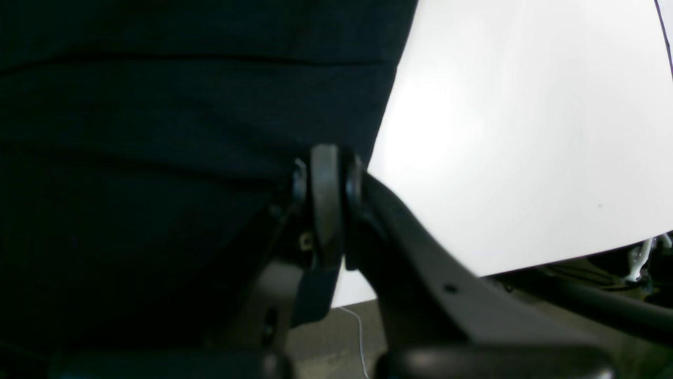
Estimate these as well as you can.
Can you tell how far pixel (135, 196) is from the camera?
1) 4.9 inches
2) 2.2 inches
1)

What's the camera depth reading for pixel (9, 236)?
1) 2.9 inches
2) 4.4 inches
2)

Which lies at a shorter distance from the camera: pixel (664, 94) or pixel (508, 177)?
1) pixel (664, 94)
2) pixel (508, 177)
2)

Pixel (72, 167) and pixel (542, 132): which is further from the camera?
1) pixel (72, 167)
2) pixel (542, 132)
2)

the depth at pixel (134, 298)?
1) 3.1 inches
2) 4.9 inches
2)

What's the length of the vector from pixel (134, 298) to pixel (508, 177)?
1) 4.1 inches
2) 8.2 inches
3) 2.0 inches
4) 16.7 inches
2)

